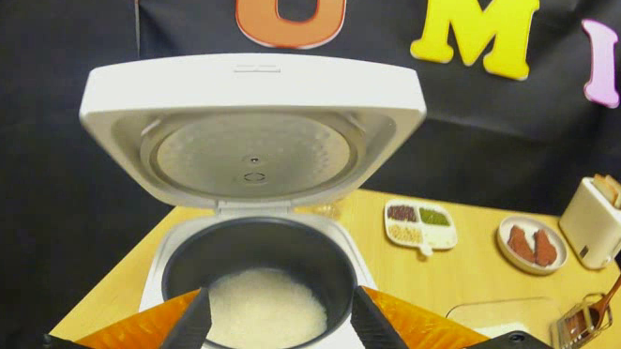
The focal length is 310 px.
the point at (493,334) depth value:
0.315 m.
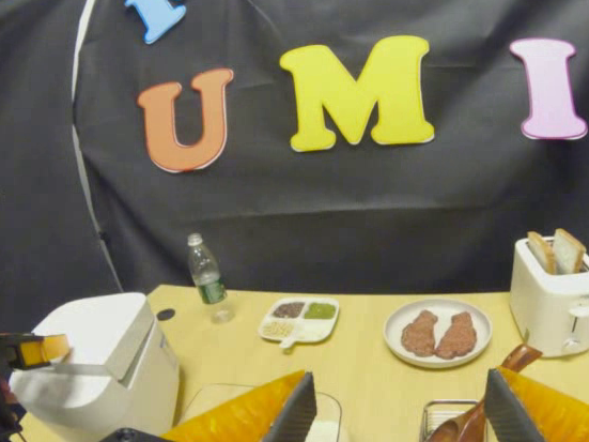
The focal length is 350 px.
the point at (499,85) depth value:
0.647 m.
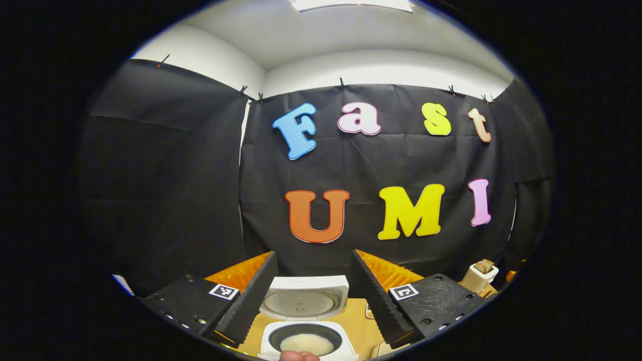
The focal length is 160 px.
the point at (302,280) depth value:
0.291 m.
